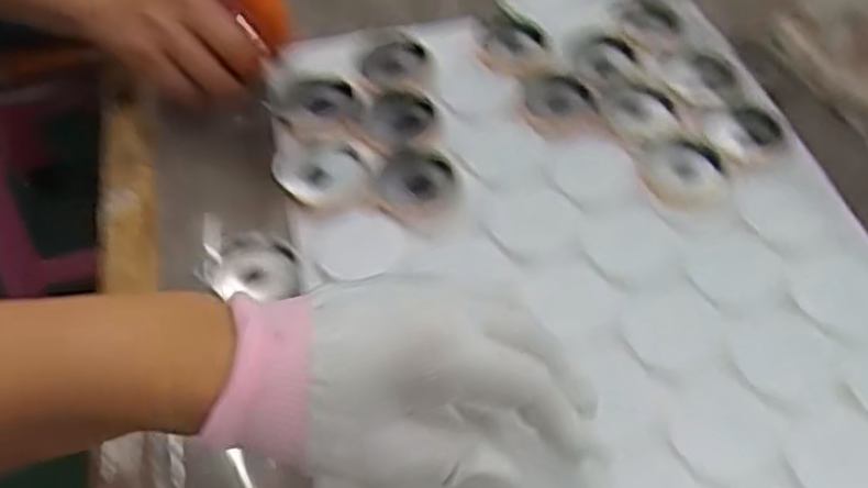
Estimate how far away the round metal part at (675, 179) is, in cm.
47.7
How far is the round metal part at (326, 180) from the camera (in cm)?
47.1
